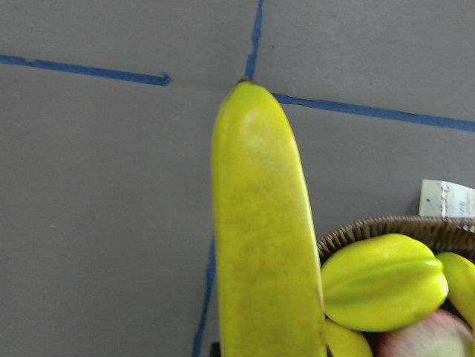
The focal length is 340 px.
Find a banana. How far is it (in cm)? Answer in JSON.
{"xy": [269, 285], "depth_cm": 10.8}
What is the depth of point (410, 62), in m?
0.36
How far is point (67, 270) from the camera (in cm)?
37.0
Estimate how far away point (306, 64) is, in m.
0.37
